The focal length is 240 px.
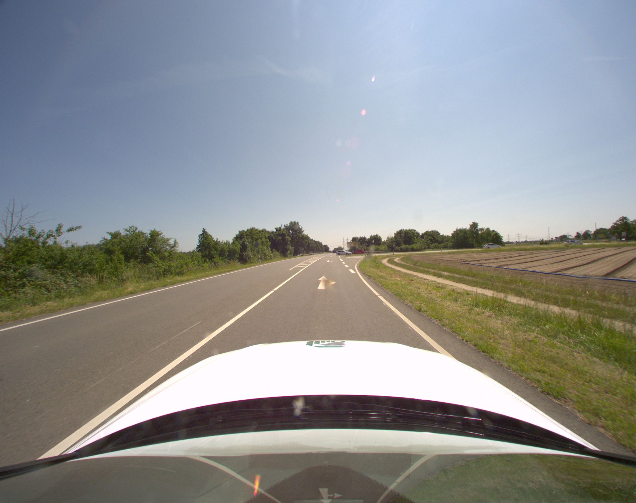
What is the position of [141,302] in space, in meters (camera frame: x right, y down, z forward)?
(-5.67, 1.62, 7.48)

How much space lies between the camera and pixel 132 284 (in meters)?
12.3

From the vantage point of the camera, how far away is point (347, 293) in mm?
8453

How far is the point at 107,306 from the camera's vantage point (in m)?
6.94

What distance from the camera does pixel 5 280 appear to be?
9054mm

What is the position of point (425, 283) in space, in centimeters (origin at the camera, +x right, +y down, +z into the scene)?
(478, 153, 1101)

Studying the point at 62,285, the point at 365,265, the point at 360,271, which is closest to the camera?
the point at 62,285

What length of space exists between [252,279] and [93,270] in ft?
26.7

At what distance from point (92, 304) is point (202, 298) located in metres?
3.17

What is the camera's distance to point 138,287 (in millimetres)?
10935

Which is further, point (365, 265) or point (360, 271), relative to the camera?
point (365, 265)

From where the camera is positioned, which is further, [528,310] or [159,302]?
[159,302]

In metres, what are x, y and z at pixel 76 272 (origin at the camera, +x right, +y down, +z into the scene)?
(-12.02, 1.11, 11.65)

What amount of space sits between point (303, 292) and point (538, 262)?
24.1 m

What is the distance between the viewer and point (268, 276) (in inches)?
556

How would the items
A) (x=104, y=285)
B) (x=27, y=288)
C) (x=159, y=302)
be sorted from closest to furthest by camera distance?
(x=159, y=302) < (x=27, y=288) < (x=104, y=285)

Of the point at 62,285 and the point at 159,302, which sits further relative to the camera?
the point at 62,285

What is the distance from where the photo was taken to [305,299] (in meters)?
7.35

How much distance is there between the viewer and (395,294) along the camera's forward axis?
8.09 m

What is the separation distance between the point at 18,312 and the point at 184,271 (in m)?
12.8

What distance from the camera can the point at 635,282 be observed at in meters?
9.47

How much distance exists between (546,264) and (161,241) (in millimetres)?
36315

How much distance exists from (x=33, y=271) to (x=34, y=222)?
10.5 feet
